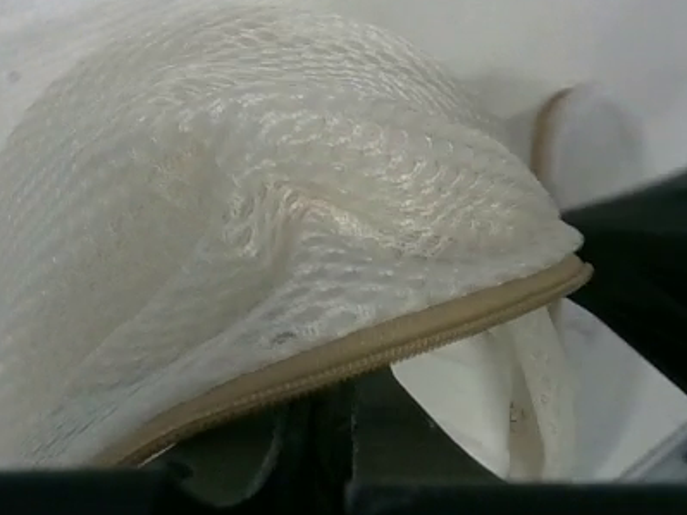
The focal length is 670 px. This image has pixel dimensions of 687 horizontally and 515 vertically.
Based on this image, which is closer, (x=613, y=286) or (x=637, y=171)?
(x=613, y=286)

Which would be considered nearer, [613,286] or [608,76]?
[613,286]

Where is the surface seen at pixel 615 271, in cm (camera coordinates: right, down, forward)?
(7.3, 0.4, 17.6)

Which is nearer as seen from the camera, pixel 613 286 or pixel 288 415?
pixel 288 415

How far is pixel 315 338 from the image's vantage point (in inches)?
4.30

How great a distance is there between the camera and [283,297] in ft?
0.394

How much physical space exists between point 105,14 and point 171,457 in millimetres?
210

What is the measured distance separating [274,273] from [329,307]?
2.0cm

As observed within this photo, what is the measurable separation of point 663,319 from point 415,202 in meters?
0.077

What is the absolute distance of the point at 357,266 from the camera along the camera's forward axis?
129mm

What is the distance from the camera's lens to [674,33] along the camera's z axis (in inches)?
12.91

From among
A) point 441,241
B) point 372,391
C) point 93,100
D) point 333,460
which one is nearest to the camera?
point 333,460

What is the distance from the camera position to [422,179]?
0.153m

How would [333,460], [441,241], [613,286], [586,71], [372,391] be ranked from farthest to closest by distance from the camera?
[586,71], [613,286], [441,241], [372,391], [333,460]

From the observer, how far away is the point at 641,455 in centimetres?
35.2

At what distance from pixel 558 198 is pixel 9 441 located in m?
0.248

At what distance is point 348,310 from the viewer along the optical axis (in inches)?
4.58

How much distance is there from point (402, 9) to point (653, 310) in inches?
6.70

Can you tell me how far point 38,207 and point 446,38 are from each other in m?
0.177

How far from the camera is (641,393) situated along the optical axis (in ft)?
1.138

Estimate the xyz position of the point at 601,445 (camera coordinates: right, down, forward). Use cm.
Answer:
(13.3, 9.6, 34.2)

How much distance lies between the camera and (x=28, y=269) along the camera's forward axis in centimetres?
22.8

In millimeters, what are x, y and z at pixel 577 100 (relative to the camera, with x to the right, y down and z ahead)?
(113, -75, 313)
